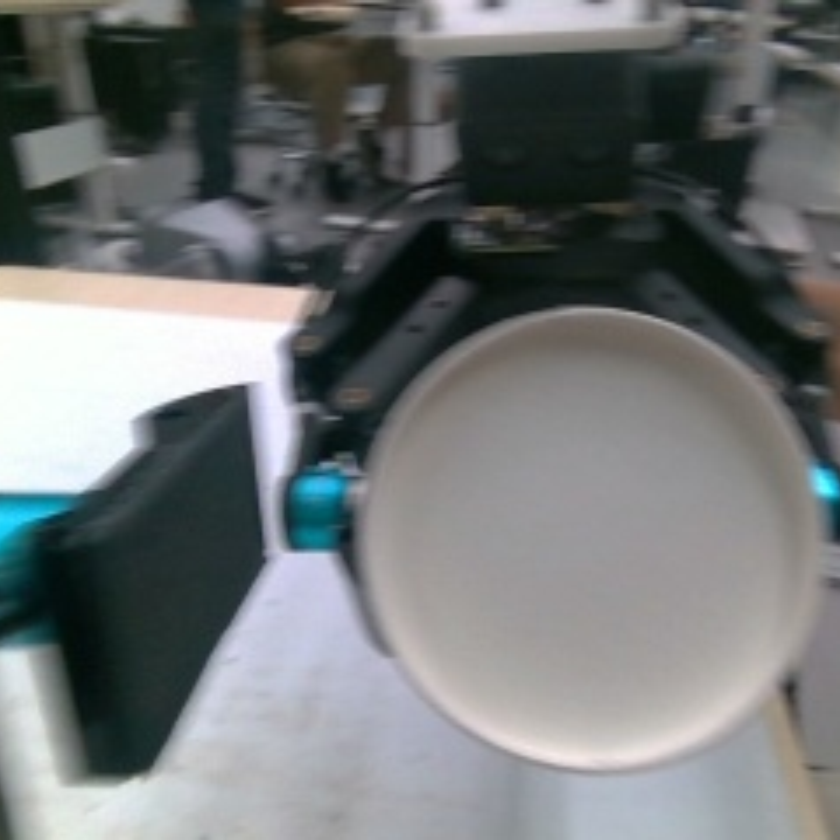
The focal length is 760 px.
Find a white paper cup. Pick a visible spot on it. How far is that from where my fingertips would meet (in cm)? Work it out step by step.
Where the fingertips would meet: at (558, 470), depth ≈ 11.4 cm
White paper cup: at (589, 533), depth ≈ 11.3 cm
Forward = object depth - fingertip depth = 11.3 - 11.4 = -0.1 cm
Right of the fingertips ≈ 0.5 cm
Down from the fingertips ≈ 0.9 cm
Total distance = √(forward² + right² + down²) = √((-0.1)² + 0.5² + 0.9²) = 1.0 cm
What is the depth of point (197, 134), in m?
2.77
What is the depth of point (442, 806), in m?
0.24
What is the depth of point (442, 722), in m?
0.27
